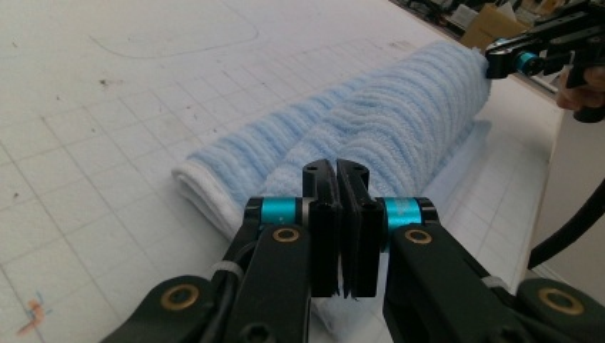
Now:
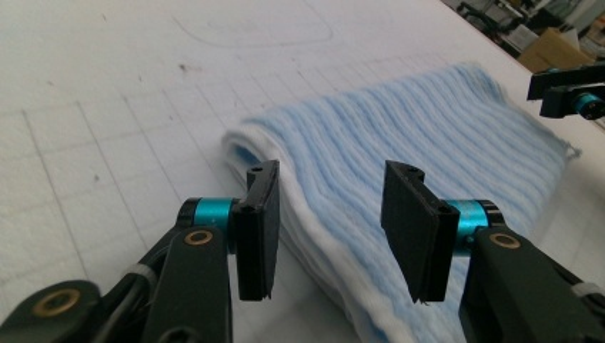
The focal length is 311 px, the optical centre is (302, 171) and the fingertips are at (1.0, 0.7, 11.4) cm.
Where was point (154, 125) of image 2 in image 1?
[76, 138]
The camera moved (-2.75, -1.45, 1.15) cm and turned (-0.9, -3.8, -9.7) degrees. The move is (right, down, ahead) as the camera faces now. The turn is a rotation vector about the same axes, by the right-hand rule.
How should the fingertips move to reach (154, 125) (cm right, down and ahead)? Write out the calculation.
Same point in image 1: (76, 138)
Lens distortion: small
With the camera's turn undone = (76, 138) rotated by (0.9, 3.8, 9.7) degrees = (114, 100)
Parallax in x = 114 - 154 = -40 px
Pixels from centre = 114 - 302 = -188 px
Depth = (focal length * move right - pixels from centre * move ahead) / parallax = (311 * (-2.75) - (-188) * 1.15) / (-40) = (-855.25 - (-216.2)) / (-40) = -639.05 / (-40) = 16.0 cm
Right of the camera = (x - centre x) * depth / focal length = (154 - 302) * 16.0 / 311 = -7.6 cm
Down from the camera = (y - centre y) * depth / focal length = (125 - 171) * 16.0 / 311 = -2.4 cm
Offset = (right, down, depth) - fingertips = (-7.6, -2.4, 16.0) - (1.0, 0.7, 11.4) = (-8.6, -3.1, 4.6) cm
Would closing now pinch that exact spot? no
